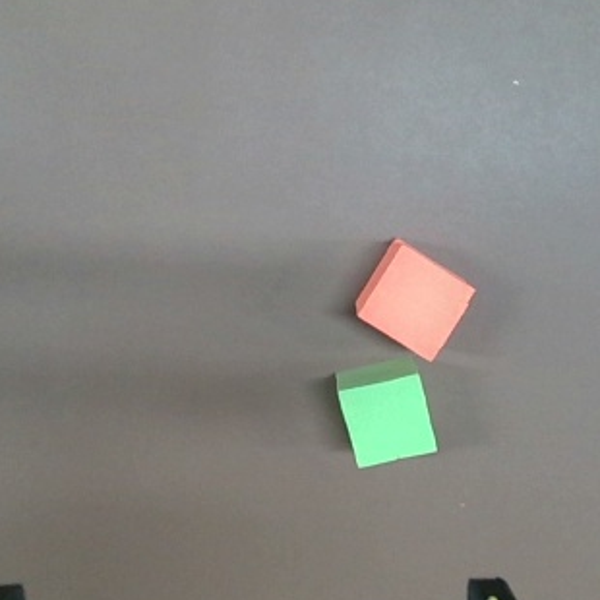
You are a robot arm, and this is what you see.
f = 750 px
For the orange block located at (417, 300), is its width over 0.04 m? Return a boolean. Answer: true
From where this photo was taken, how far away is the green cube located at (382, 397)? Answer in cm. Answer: 53.0 cm
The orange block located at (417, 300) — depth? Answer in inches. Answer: 20.3 in
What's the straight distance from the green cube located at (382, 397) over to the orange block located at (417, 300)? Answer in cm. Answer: 7.3 cm
